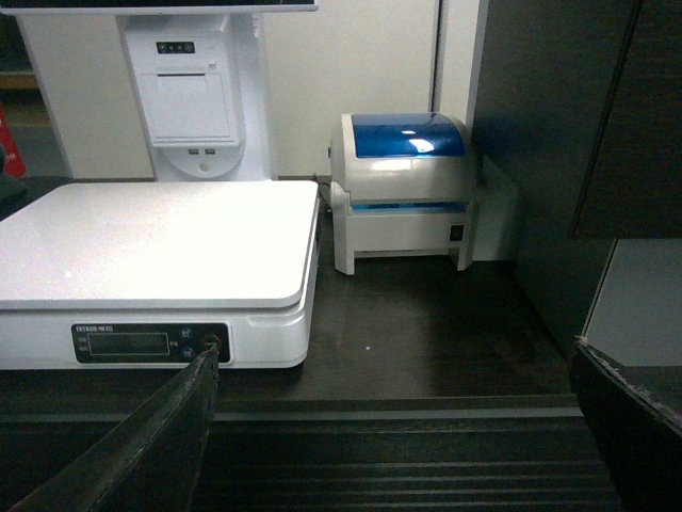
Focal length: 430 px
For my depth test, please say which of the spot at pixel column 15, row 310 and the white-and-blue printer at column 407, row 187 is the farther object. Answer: The white-and-blue printer at column 407, row 187.
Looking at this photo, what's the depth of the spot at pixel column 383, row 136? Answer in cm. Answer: 49.9 centimeters.
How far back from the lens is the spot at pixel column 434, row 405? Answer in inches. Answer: 14.7 inches.
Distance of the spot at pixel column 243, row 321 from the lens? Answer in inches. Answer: 14.0 inches.
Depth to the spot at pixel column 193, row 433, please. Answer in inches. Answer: 3.4 inches.
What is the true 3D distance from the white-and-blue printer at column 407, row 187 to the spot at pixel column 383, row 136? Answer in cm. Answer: 7.0 centimeters.
